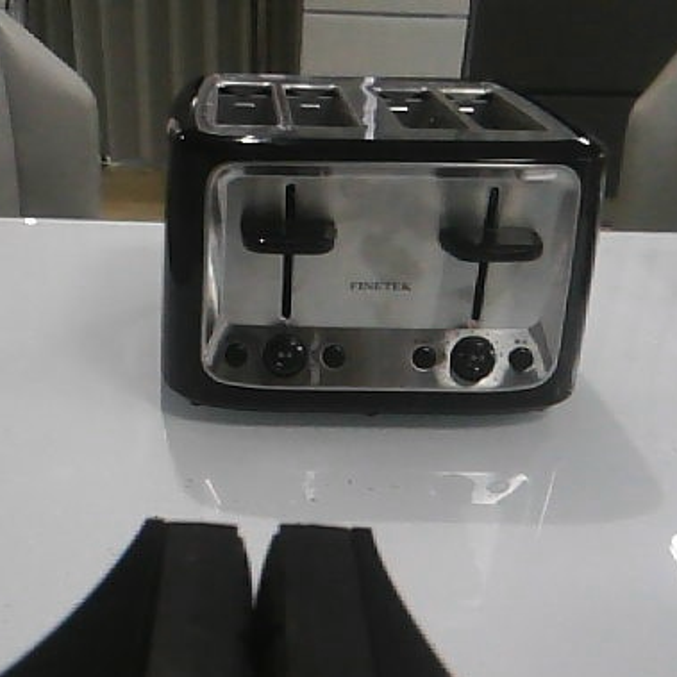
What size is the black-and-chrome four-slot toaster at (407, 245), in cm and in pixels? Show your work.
True size ≈ 24.8 cm
Edge pixels: (167, 239), (594, 251)
Size in the image = √((594 - 167)² + (251 - 239)²) = 427 px
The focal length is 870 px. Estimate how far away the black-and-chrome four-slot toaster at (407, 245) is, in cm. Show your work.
Depth = focal length × true size / size in the image = 870 × 24.8 / 427 = 50.5 cm
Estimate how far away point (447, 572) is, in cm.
42.8
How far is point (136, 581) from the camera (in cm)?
10.0
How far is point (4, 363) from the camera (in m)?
0.615
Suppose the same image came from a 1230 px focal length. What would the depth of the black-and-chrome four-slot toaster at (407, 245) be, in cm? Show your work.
Depth = focal length × true size / size in the image = 1230 × 24.8 / 427 = 71.4 cm
